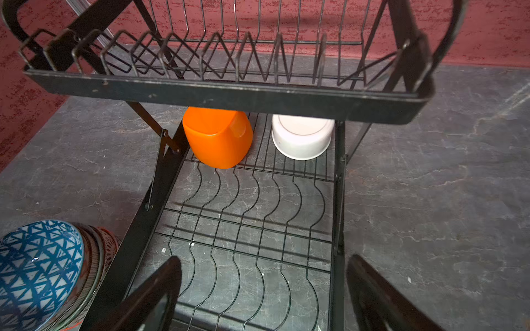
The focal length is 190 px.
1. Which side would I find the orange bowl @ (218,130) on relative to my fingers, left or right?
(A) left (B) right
A
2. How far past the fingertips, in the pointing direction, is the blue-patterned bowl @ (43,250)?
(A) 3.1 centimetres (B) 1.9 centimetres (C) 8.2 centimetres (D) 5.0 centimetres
C
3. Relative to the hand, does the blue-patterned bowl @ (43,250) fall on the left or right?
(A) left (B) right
A
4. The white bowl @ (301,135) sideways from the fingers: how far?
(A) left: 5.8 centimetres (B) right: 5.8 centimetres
B
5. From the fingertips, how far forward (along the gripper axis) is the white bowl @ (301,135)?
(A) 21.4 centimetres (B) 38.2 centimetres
A
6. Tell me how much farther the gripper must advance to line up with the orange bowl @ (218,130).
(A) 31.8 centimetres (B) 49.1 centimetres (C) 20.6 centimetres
C
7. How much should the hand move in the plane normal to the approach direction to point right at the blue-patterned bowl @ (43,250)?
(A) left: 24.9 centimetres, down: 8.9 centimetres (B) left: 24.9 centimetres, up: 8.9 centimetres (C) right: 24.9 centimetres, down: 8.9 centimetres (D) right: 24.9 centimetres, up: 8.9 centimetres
A
